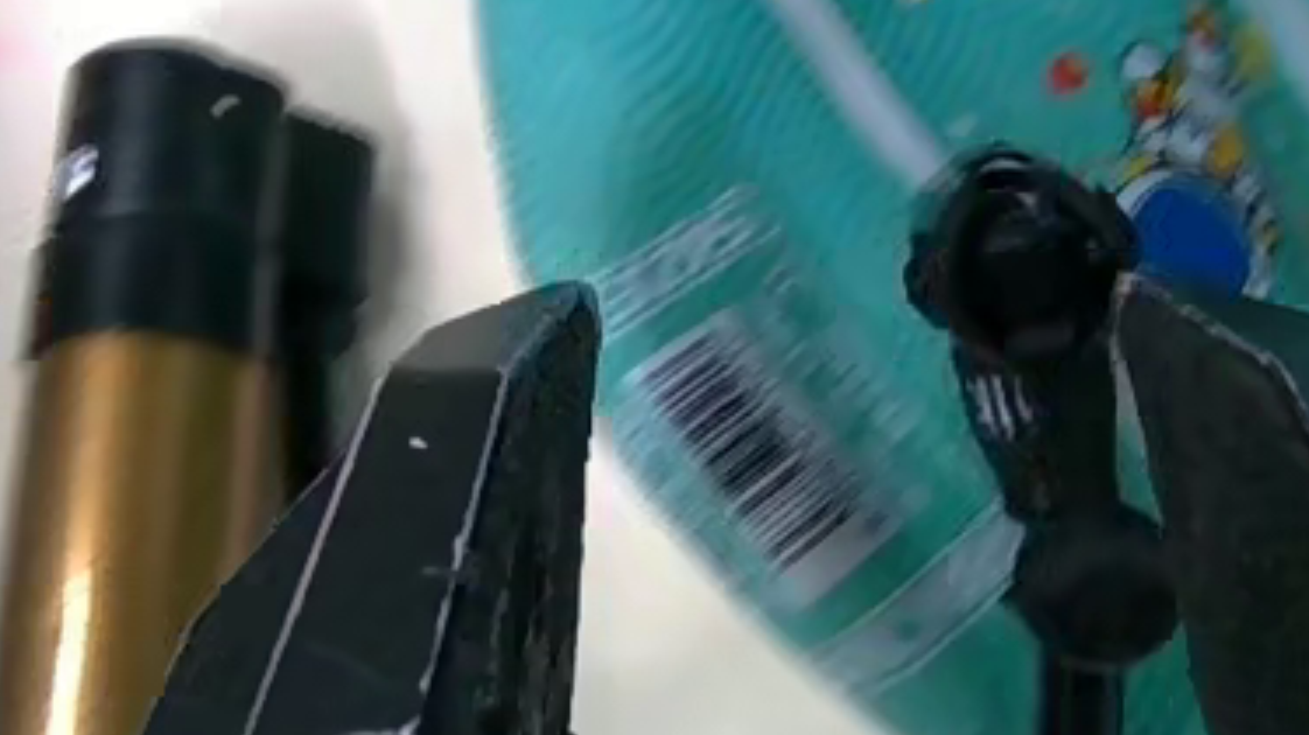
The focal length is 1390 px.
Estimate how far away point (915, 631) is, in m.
0.147
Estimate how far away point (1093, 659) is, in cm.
10.2
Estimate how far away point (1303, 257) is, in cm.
12.1
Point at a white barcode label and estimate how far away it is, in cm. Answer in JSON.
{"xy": [768, 456], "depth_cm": 15.2}
